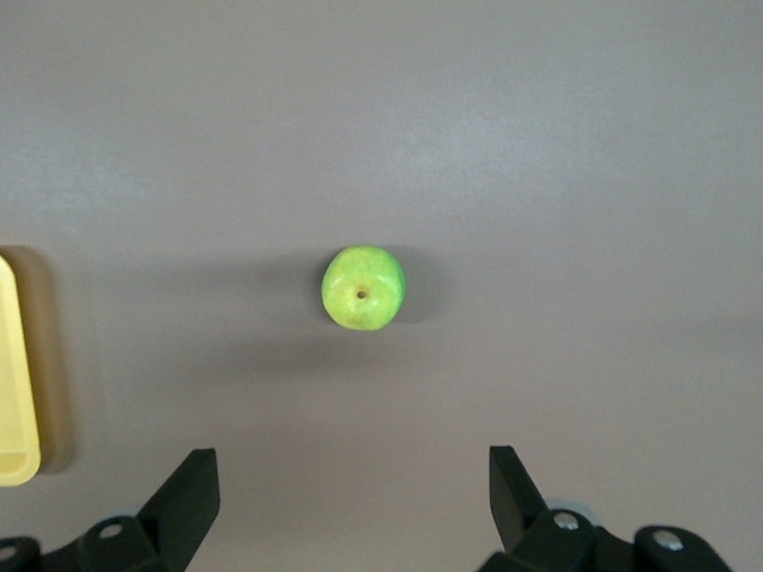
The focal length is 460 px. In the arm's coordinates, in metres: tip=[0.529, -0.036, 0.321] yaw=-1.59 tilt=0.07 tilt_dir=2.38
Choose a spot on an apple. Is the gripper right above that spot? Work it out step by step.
Apple: pixel (364, 279)
Where the gripper would land: (382, 306)
Offset right in the picture ≈ -0.015 m
Offset up in the picture ≈ 0.025 m
Picture right, in the arm's axes = (cos(yaw), sin(yaw)) = (cos(-1.59), sin(-1.59)) = (-0.019, -1.000)
Picture up, in the arm's axes = (-sin(yaw), cos(yaw)) = (1.000, -0.019)
Move = offset right × picture right + offset up × picture up = -0.015 × (-0.019, -1.000) + 0.025 × (1.000, -0.019) = (0.025, 0.015) m
Goal = tip + move = (0.529, -0.036) + (0.025, 0.015) = (0.554, -0.021) m
Length of the move = √(0.025² + 0.015²) = 0.029 m
Lined up (within 0.02 m)? 0.029 ≥ 0.02, so no
